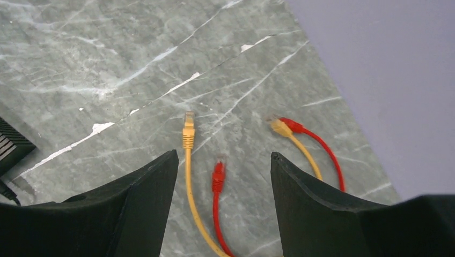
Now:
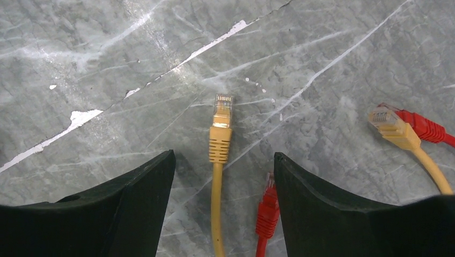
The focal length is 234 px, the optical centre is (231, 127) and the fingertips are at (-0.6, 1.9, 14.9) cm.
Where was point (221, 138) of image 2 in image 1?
[189, 134]
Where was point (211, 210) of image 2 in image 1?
[185, 182]
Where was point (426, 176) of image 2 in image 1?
[300, 153]
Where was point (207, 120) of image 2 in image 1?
[180, 126]
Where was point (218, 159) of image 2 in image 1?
[188, 146]
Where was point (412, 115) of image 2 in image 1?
[287, 119]
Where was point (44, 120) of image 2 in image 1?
[74, 130]
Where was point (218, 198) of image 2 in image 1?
[189, 173]
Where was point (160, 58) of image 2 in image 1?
[151, 92]
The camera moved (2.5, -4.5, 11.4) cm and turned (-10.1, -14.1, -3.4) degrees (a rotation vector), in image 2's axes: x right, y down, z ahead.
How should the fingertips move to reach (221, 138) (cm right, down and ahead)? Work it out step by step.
Match in image 1: (189, 134)
Lens distortion: small
With the camera's turn undone = (189, 134) rotated by (10.1, 14.1, 3.4) degrees = (248, 92)
Parallax in y = 92 - 138 = -46 px
Pixels from centre = 92 - 127 = -35 px
Depth = (focal length × move down - pixels from centre × move ahead) / parallax = (234 × (-4.5) - (-35) × 11.4) / (-46) = (-1053 - (-399)) / (-46) = -654 / (-46) = 14.2 cm
Right of the camera = (x - centre x) × depth / focal length = (221 - 231) × 14.2 / 234 = -0.6 cm
Down from the camera = (y - centre y) × depth / focal length = (138 - 127) × 14.2 / 234 = 0.7 cm
Offset = (right, down, depth) - fingertips = (-0.6, 0.7, 14.2) - (-0.6, 1.9, 14.9) = (0.0, -1.2, -0.7) cm
If I closed now, would that point be between the fingertips? maybe
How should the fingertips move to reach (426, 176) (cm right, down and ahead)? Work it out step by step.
Match in image 1: (300, 153)
Lens distortion: small
With the camera's turn undone = (300, 153) rotated by (10.1, 14.1, 3.4) degrees = (368, 118)
Parallax in x = 368 - 426 = -58 px
Pixels from centre = 368 - 231 = 137 px
Depth = (focal length × move right - pixels from centre × move ahead) / parallax = (234 × 2.5 - 137 × 11.4) / (-58) = (585 - 1561.8) / (-58) = -976.8 / (-58) = 16.8 cm
Right of the camera ≈ 14.2 cm
Down from the camera ≈ 3.6 cm
Offset = (right, down, depth) - fingertips = (14.2, 3.6, 16.8) - (-0.6, 1.9, 14.9) = (14.8, 1.7, 1.9) cm
If I closed now, would that point be between the fingertips? no
